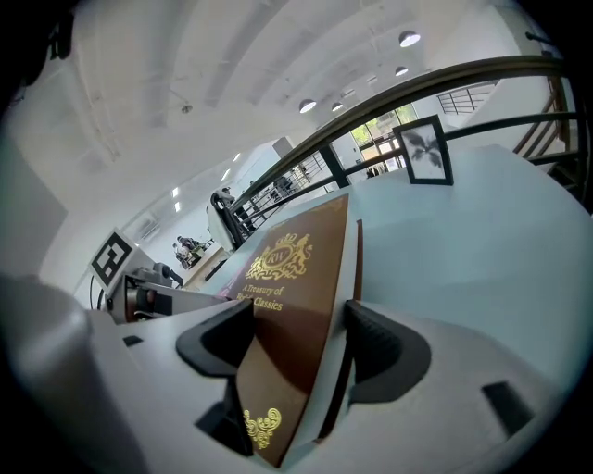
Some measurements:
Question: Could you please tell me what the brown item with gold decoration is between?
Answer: It is between the two black fingers of the gripper.

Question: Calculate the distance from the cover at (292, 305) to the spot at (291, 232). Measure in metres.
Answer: It's about 0.067 m.

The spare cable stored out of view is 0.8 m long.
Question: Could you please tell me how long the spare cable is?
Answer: The spare cable is 0.8 m long.

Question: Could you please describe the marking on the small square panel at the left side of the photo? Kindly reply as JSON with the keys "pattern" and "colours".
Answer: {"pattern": "blocky square marker", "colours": ["black", "white"]}

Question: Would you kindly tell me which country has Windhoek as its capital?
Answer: Namibia

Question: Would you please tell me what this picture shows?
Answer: A gripper holds a brown book with gold decoration above a pale surface, with a framed picture, dark railings and a bright, white-ceilinged room beyond.

